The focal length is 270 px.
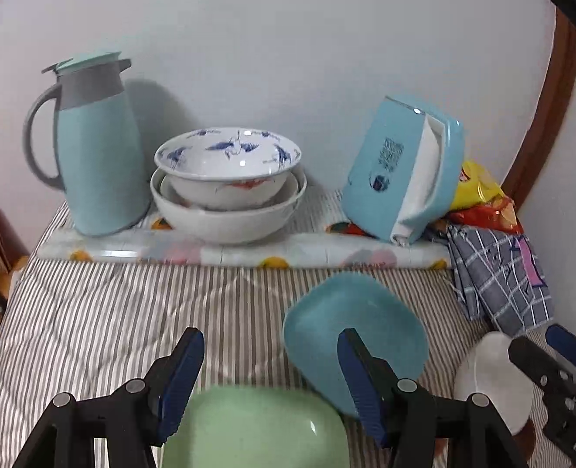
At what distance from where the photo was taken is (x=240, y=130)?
0.38m

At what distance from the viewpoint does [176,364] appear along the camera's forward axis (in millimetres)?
79

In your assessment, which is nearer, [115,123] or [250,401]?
[250,401]

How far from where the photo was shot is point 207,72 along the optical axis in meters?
0.32

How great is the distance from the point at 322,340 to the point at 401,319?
0.09 meters

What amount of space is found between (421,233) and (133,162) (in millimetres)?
425

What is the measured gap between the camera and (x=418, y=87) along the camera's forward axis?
372mm

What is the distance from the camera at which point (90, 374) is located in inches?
7.12

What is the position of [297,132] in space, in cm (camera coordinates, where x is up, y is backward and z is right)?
(16.4, -41.2, 1.7)

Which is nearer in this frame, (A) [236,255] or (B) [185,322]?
(B) [185,322]

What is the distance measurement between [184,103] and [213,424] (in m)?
0.41

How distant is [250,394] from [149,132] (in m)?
0.39

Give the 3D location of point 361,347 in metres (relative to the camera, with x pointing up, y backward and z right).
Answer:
(-0.043, -0.095, 0.029)

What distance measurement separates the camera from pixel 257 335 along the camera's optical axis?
0.822ft

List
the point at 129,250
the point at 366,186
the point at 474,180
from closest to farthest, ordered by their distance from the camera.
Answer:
the point at 129,250
the point at 366,186
the point at 474,180

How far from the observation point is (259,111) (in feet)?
1.24

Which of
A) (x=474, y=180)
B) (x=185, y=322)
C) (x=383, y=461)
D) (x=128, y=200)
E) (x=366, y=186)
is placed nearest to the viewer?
(x=383, y=461)

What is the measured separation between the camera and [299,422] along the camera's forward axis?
0.18 meters

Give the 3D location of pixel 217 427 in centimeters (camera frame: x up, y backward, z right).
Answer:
(-15.6, -17.1, -5.6)

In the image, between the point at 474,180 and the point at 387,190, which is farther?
the point at 474,180

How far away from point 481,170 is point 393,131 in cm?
25.5

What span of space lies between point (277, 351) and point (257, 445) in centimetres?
9.6

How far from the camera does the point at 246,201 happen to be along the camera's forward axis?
275 millimetres
